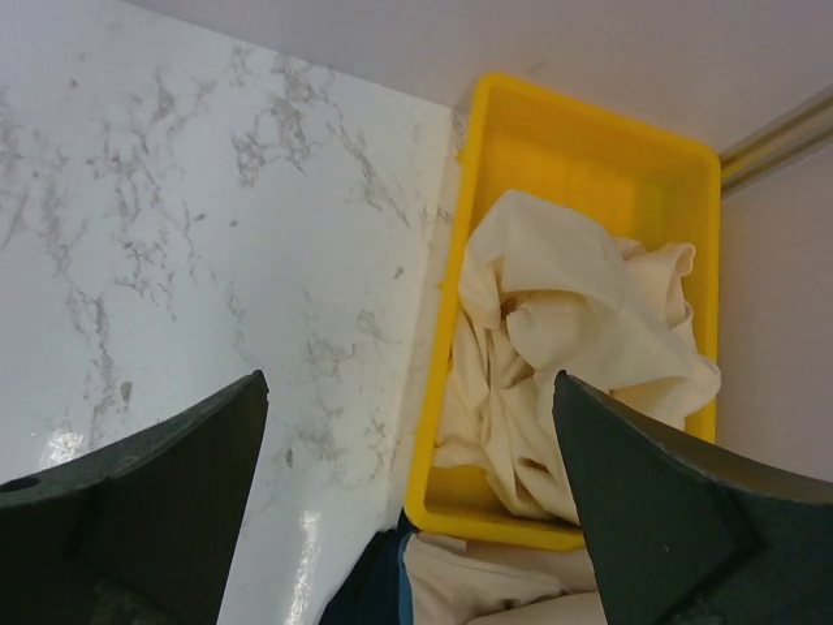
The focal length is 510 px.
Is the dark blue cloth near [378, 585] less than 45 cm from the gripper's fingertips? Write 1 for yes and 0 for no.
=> 1
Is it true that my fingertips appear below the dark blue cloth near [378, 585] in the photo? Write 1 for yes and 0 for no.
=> 0
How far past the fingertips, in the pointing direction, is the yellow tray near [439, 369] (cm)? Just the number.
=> 12.8
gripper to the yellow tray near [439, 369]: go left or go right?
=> right
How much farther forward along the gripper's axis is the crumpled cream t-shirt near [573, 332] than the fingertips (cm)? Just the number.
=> 11.3
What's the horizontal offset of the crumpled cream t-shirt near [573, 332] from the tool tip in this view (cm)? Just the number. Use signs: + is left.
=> -10.1
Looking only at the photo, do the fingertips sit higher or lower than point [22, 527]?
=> higher
